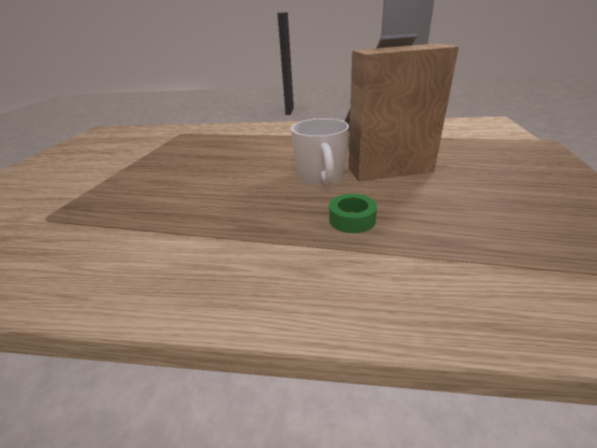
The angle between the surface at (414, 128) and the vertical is 0°.
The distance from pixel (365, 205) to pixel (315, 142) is 0.100 meters.
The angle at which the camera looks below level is 34°.
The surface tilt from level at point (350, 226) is 90°.
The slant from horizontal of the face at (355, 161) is 89°.
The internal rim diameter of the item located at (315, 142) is 0.069 meters.
